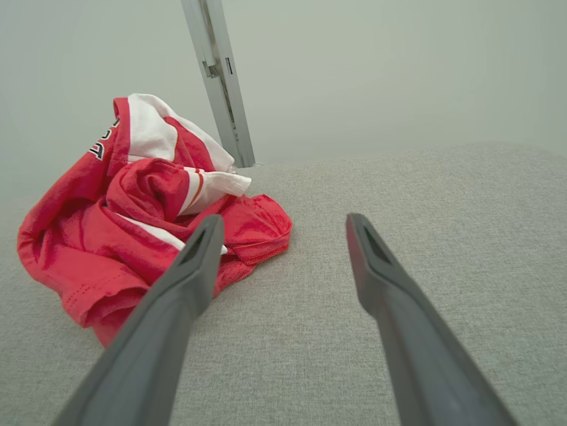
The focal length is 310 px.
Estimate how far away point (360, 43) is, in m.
0.65
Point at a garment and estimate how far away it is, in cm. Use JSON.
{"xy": [115, 217], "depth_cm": 23.1}
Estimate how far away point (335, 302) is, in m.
0.25
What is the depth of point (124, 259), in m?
0.22
